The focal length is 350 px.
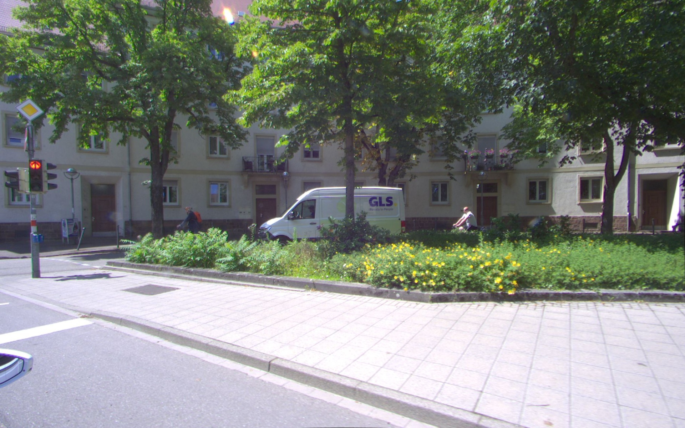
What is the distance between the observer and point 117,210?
21.2 m

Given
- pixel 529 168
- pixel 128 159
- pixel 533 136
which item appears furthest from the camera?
pixel 529 168

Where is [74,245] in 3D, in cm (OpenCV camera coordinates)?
(-1298, 118, 1695)

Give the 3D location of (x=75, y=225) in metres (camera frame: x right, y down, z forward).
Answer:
(-13.57, 0.24, 17.75)

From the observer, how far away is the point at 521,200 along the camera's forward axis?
23.6m

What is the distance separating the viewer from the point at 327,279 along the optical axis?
22.0ft

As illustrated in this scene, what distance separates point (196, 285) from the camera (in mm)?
7446

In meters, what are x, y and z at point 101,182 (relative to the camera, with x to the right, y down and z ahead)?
(-14.32, -2.16, 20.81)

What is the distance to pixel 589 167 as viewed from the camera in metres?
22.3

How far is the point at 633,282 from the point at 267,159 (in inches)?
841

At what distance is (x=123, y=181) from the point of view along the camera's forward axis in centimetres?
2084

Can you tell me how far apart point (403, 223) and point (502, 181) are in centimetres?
1348

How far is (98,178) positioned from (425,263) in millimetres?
21751

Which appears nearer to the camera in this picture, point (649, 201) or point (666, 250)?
point (666, 250)

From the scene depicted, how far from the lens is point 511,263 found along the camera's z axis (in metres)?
5.54

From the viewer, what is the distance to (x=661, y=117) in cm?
876

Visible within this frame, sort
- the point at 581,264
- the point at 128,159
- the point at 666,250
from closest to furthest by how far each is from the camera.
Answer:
the point at 581,264 → the point at 666,250 → the point at 128,159

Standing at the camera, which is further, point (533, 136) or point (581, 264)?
point (533, 136)

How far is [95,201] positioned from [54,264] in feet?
35.9

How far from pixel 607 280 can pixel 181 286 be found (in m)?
7.74

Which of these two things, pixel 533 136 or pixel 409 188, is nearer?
pixel 533 136

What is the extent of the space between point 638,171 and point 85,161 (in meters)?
32.7

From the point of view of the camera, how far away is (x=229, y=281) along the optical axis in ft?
24.6
